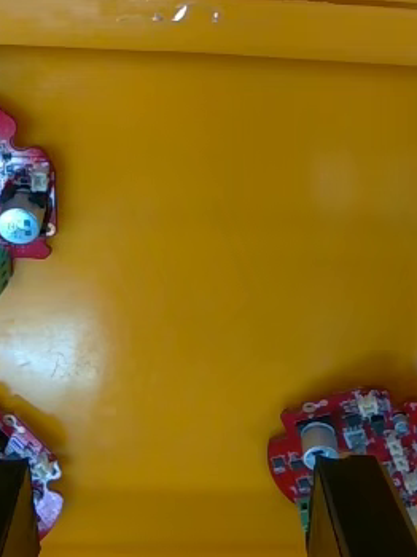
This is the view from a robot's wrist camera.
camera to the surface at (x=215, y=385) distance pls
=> About 0.299 meters
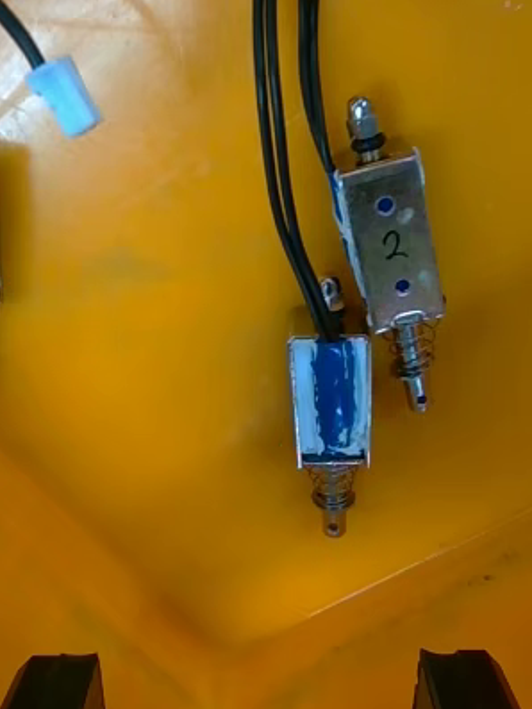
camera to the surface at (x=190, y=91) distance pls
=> About 0.122 meters
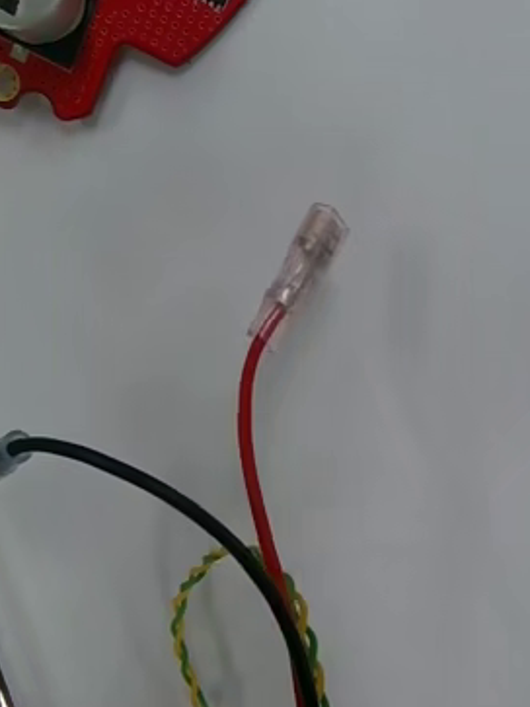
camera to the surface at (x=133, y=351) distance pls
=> About 0.142 meters
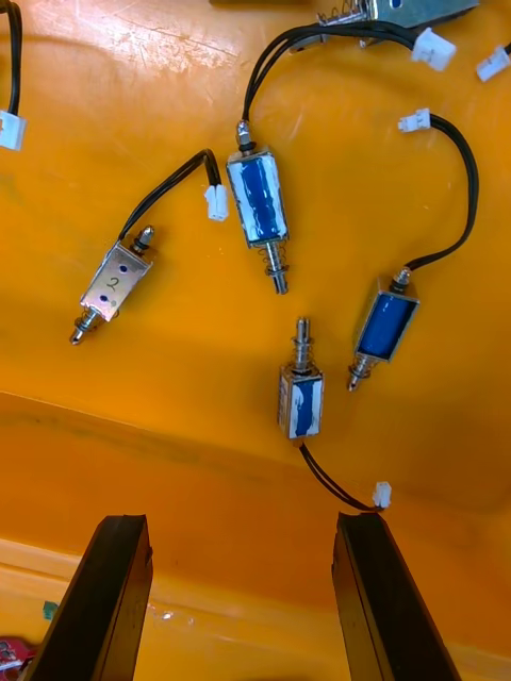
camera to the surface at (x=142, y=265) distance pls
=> About 0.152 meters
